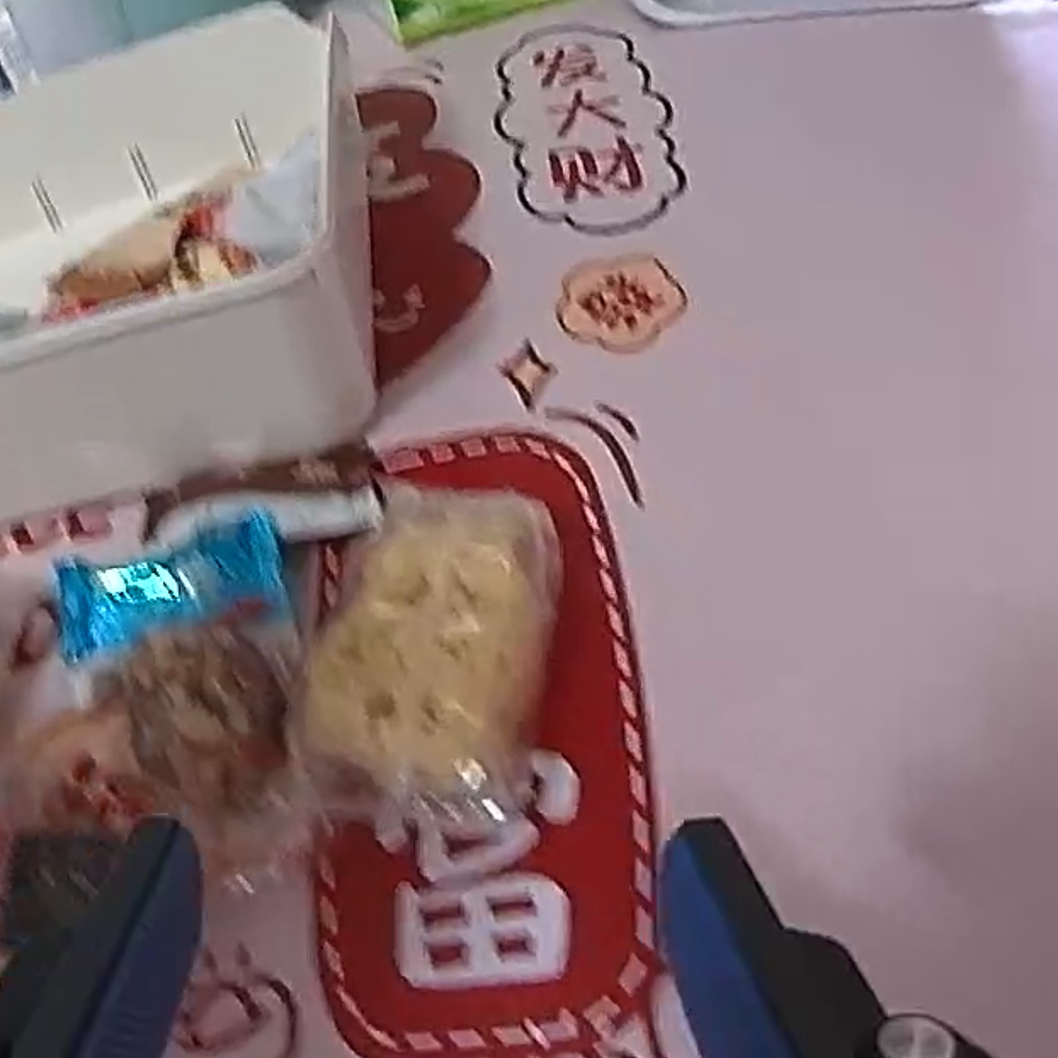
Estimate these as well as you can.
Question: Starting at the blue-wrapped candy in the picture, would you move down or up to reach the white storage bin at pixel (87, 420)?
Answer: Up.

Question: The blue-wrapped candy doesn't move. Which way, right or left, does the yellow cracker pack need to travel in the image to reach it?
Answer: Left.

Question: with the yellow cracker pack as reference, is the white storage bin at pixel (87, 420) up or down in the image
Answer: Up.

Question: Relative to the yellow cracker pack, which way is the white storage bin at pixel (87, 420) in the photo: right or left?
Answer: Left.

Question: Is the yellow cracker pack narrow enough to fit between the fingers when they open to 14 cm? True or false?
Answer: True.

